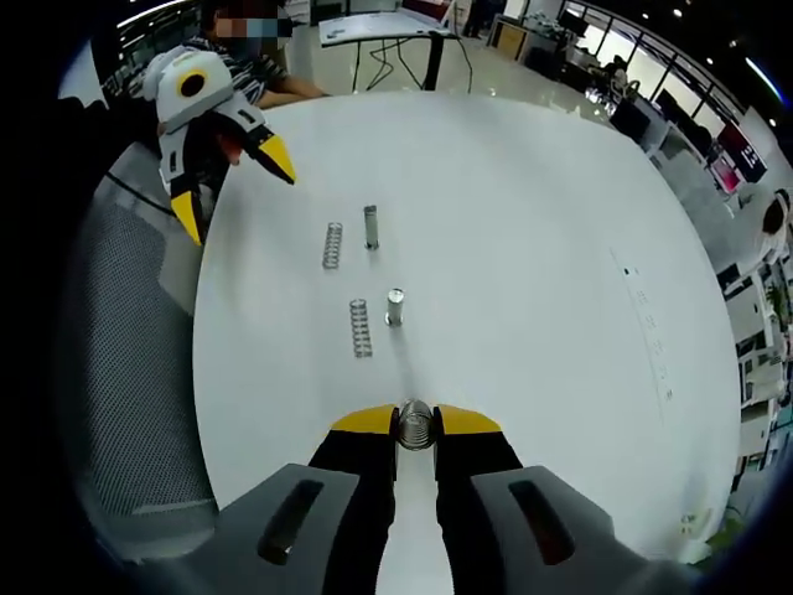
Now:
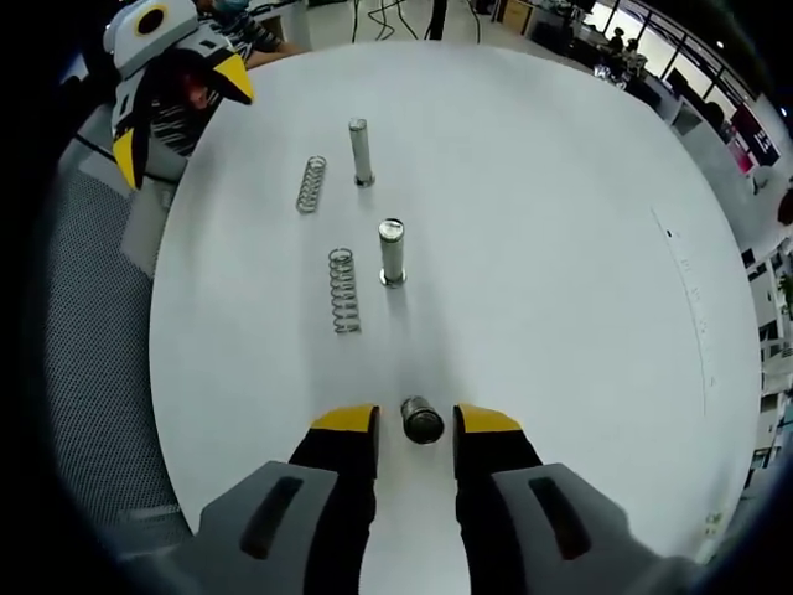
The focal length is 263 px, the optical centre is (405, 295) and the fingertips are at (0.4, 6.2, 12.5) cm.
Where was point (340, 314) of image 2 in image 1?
[358, 344]
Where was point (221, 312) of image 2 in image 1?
[263, 342]
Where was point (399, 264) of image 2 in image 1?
[399, 314]
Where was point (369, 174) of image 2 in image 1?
[376, 241]
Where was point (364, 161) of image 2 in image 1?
[374, 233]
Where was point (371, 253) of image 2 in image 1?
[378, 301]
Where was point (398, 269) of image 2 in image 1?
[398, 316]
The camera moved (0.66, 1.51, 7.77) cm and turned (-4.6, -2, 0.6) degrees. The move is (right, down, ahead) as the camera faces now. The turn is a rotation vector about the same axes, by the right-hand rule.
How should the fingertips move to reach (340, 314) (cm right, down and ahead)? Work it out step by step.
In image 1: (358, 344)
Lens distortion: small
With the camera's turn undone = (358, 344) rotated by (4.6, 2, -0.6) degrees = (368, 323)
Shift in x = 368 - 340 = 28 px
Pixels from centre = 368 - 405 = -37 px
Depth = (focal length × move right - pixels from centre × move ahead) / shift = (263 × 0.66 - (-37) × 7.77) / 28 = (173.58 - (-287.49)) / 28 = 461.07 / 28 = 16.5 cm
Right of the camera ≈ -4.2 cm
Down from the camera ≈ 1.3 cm
From the fingertips = (right, down, depth) - fingertips = (-4.2, 1.3, 16.5) - (0.4, 6.2, 12.5) = (-4.6, -4.9, 4.0) cm
Between the fingers? no
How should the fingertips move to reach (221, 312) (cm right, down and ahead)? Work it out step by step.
In image 1: (263, 342)
Lens distortion: too large to triangulate
Depth by eye ≈ 15.8 cm
Right of the camera ≈ -13.6 cm
Down from the camera ≈ 1.3 cm
From the fingertips = (right, down, depth) - fingertips = (-13.6, 1.3, 15.8) - (0.4, 6.2, 12.5) = (-14.0, -4.9, 3.3) cm
Between the fingers? no
